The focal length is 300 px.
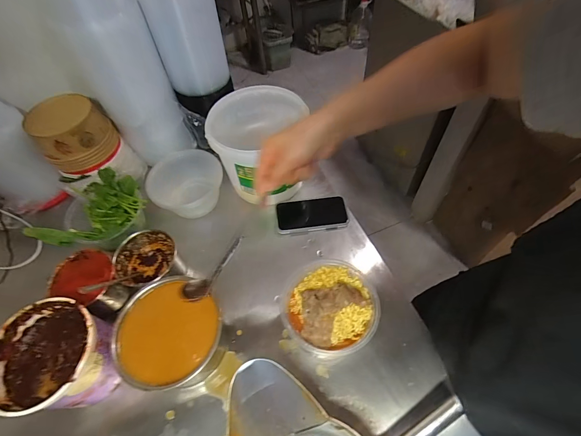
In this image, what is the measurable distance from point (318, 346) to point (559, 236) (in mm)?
359

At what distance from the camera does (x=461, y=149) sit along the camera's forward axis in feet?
3.745

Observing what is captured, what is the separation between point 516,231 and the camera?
114.4 cm

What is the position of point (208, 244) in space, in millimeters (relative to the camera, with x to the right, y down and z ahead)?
(-195, 63, 723)

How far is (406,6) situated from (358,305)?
130.0 cm

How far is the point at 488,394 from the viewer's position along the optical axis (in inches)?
13.97

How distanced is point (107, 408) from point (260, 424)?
0.289m

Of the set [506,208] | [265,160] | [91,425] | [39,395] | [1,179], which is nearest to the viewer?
[265,160]

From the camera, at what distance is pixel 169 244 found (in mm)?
646

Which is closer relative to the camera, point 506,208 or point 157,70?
point 157,70

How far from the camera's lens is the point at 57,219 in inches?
31.11

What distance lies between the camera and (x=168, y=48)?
68.1 centimetres

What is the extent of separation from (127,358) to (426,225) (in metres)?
1.506

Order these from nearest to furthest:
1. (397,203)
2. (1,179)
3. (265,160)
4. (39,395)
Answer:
(265,160) < (39,395) < (1,179) < (397,203)

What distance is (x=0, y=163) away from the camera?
28.17 inches

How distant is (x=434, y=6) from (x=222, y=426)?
160.7 cm

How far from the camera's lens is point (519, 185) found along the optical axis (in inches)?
40.69

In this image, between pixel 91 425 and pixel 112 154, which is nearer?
pixel 91 425

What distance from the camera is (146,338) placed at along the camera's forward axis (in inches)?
19.73

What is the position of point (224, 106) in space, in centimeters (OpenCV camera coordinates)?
(-15.3, -25.7, 70.2)

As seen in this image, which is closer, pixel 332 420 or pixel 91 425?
pixel 332 420

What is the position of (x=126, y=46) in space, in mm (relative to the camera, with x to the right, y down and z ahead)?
(-342, -357, 633)

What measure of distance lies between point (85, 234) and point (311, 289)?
498mm
